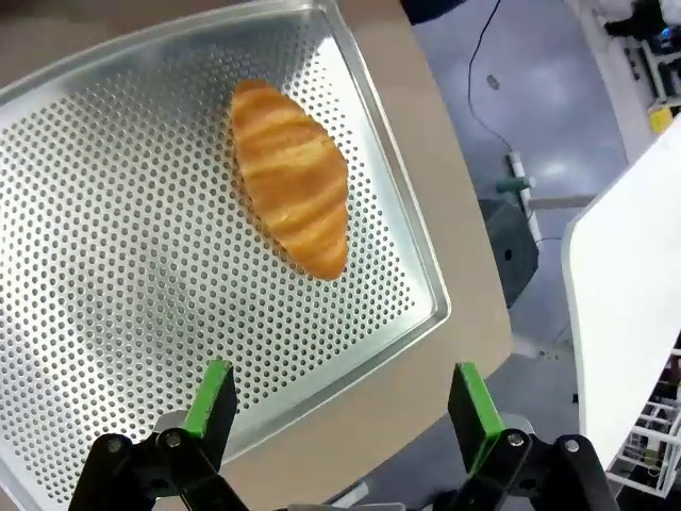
**Please, the length of the bread at x=289, y=192?**
The span of the bread at x=289, y=192 along its longest direction is 13.9 cm.

**Judging by the image, how wide do you think the bread at x=289, y=192 is?**
Edge to edge, the bread at x=289, y=192 spans 6.8 cm.

**I want to know how far the perforated metal tray at x=108, y=267 is from the camera.**
The camera is separated from the perforated metal tray at x=108, y=267 by 21.9 cm.

